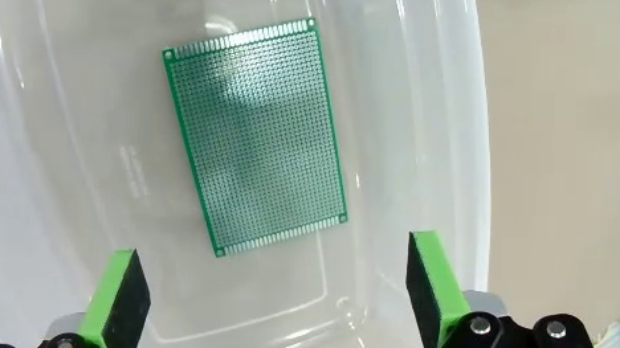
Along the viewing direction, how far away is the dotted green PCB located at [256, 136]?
25.4 cm
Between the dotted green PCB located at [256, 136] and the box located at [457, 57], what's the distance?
12.2 cm
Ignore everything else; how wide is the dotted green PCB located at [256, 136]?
8.0 cm
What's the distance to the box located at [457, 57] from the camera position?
16.1 cm
